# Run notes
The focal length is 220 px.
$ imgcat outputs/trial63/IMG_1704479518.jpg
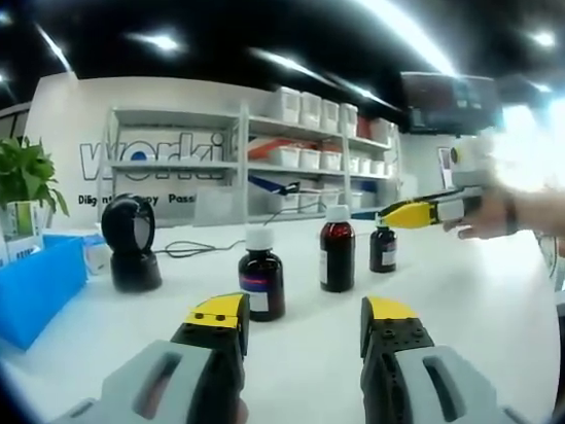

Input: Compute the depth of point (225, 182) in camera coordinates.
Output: Close to 241.7 cm.
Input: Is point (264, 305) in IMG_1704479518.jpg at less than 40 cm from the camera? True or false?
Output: True
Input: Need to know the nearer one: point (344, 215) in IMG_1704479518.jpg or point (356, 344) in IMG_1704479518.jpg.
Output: I'd say point (356, 344) in IMG_1704479518.jpg.
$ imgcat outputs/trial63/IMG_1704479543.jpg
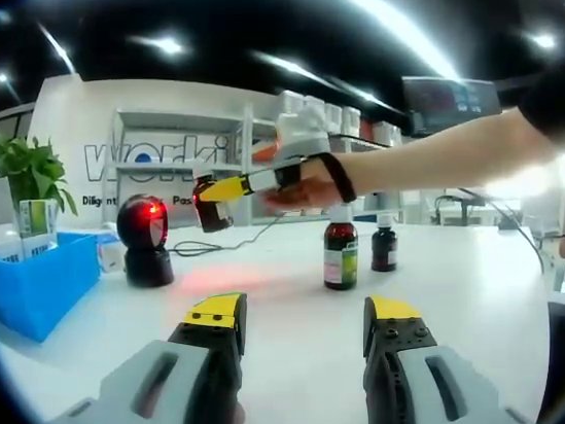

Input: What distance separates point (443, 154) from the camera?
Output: 21.9 cm, roughly.
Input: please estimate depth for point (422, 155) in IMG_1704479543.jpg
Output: Depth: 23.7 cm.
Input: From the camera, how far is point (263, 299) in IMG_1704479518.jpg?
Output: Depth: 21.2 cm.
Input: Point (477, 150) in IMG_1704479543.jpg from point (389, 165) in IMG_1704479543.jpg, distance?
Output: Straight line: 13.1 cm.
